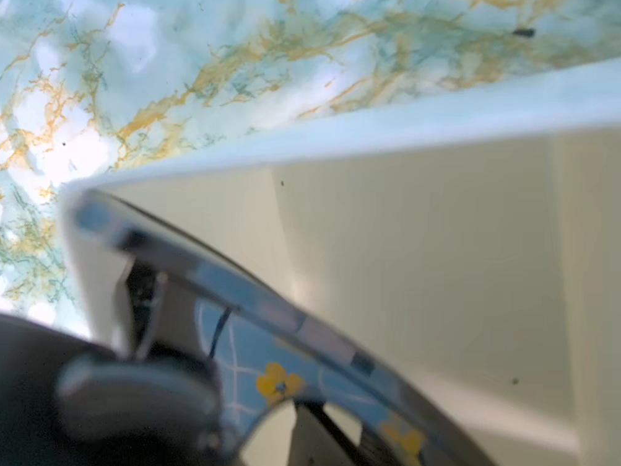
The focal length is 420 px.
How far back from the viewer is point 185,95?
0.531 ft

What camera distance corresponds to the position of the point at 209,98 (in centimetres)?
15.7

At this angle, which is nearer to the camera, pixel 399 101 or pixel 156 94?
pixel 399 101

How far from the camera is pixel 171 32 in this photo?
162 mm

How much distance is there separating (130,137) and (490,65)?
142mm

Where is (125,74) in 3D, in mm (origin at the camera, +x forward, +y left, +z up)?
(175, 84, 68)

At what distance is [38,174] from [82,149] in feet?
0.135

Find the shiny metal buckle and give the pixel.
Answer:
[280,368]

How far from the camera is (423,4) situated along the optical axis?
12.4 centimetres

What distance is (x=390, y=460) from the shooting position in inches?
2.69

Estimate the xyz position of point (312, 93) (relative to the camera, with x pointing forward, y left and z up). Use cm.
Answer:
(14.0, 0.0, 4.5)

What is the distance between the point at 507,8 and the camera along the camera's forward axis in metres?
0.117

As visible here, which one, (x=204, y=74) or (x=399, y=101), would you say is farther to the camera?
(x=204, y=74)

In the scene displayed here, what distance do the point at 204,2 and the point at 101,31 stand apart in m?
0.063

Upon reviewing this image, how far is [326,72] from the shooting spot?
0.138m

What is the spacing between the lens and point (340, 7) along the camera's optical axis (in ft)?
0.439

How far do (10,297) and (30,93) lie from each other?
0.114 m
